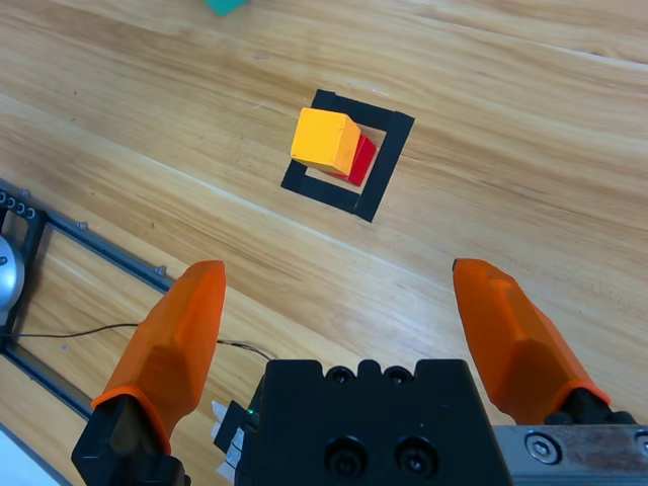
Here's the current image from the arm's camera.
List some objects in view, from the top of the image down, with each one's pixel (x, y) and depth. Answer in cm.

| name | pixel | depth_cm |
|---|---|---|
| black tape square | [397, 126] | 36.4 |
| orange cube | [326, 141] | 30.3 |
| red cube | [366, 150] | 35.0 |
| black metal frame | [37, 216] | 49.3 |

